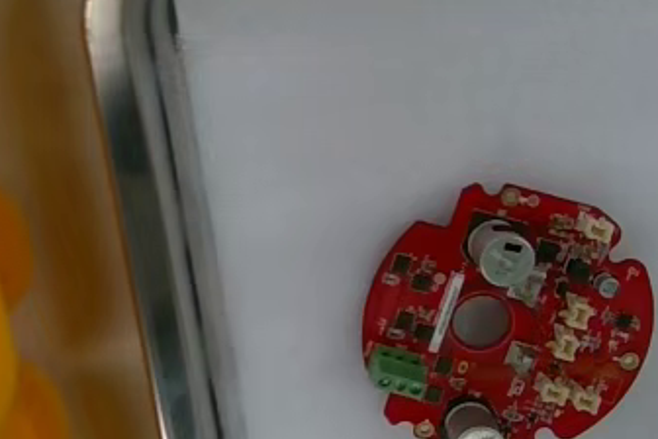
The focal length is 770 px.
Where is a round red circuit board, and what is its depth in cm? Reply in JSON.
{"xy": [527, 308], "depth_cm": 24.4}
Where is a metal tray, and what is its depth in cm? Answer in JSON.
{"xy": [132, 26], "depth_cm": 19.9}
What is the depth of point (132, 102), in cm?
20.0
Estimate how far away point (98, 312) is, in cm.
24.5
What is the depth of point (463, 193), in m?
0.241
